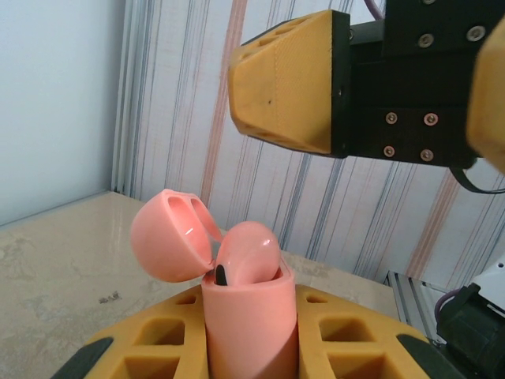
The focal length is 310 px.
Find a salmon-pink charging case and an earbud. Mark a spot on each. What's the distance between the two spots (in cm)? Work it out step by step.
Salmon-pink charging case: at (249, 312), depth: about 6.0 cm
Earbud: at (248, 260), depth: about 6.8 cm
Difference across the image: about 0.8 cm
Depth difference = 6.8 - 6.0 = 0.8 cm
Straight-line distance = sqrt(difference across the image^2 + depth difference^2) = sqrt(0.8^2 + 0.8^2) = 1.1 cm
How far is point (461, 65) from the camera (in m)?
0.114
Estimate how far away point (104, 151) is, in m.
0.862
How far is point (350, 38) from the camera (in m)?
0.142
